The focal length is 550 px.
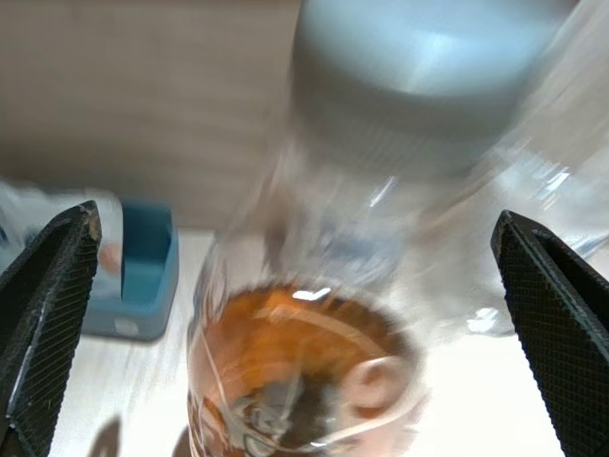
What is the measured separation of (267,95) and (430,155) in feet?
0.277

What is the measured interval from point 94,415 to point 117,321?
48 mm

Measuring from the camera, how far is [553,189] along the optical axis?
0.260 metres

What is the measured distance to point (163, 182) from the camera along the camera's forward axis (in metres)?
0.314

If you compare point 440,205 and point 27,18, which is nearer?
point 27,18

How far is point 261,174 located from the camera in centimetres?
31.3

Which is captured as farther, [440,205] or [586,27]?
[440,205]

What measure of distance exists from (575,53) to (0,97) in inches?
10.10

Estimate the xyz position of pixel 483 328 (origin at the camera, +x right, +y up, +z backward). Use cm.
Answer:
(10.0, -5.7, -32.1)

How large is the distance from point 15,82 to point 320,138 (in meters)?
0.153

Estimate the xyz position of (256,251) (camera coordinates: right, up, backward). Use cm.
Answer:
(-3.0, -1.4, -33.2)

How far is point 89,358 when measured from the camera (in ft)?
0.917

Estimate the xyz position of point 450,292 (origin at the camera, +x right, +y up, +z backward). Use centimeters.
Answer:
(8.2, -3.7, -32.3)

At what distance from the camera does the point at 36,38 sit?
0.793 feet

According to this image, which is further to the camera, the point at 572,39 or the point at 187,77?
the point at 187,77

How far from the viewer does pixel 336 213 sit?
26.4 cm

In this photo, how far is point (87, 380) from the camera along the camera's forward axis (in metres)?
0.271

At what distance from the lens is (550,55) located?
0.221 m

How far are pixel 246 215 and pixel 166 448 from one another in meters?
0.144

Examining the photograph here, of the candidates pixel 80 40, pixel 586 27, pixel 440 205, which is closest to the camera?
pixel 586 27

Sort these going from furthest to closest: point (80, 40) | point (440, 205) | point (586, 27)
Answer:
point (440, 205)
point (80, 40)
point (586, 27)

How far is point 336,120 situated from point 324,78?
1.9cm

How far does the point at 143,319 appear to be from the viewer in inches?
10.71
